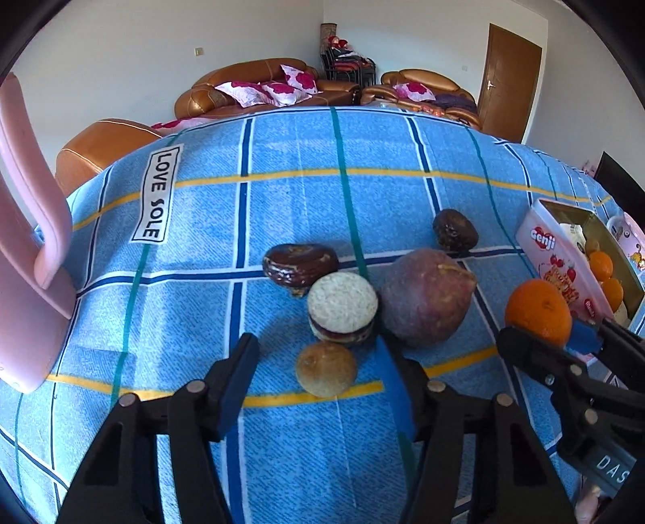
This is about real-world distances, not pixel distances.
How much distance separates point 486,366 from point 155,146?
31.6cm

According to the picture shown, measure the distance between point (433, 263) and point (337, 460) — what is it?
0.317 feet

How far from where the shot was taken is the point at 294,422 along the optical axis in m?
0.099

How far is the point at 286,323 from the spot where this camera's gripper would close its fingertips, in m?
0.018

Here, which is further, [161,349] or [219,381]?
[161,349]

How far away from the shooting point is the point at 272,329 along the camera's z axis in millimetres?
129

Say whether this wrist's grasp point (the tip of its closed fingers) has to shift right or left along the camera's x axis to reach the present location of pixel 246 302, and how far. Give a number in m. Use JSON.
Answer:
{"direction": "left", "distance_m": 0.039}

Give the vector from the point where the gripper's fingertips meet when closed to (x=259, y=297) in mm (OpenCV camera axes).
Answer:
(-32, -22, 10)

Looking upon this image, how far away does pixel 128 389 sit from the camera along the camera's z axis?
3.88 inches

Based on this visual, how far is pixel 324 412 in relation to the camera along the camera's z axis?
0.335 ft

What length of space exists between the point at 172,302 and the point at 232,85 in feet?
7.198

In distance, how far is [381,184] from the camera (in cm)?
18.6

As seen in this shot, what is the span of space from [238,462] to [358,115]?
0.271m

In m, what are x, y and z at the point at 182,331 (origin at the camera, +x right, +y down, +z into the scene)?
(-0.074, 0.031, 0.121)

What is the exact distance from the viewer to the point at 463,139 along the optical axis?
0.199 metres

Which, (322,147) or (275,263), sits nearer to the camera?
(275,263)

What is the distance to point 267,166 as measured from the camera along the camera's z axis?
18.1cm

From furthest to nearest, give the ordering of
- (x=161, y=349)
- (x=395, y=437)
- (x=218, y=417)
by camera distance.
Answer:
1. (x=161, y=349)
2. (x=395, y=437)
3. (x=218, y=417)

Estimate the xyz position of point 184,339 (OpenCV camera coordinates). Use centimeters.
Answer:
(-7.1, 3.5, 11.8)

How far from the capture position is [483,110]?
2.506 metres

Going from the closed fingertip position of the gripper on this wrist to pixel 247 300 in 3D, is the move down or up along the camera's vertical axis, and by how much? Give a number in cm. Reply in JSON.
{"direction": "up", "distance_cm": 2.1}

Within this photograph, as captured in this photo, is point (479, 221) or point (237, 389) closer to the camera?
point (237, 389)

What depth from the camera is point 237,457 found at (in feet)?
0.275

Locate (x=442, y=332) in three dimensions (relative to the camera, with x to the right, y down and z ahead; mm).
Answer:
(56, 25, 96)

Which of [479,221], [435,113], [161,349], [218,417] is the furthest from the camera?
[435,113]

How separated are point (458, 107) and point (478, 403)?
3420 mm

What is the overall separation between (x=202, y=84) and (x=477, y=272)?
246.6 centimetres
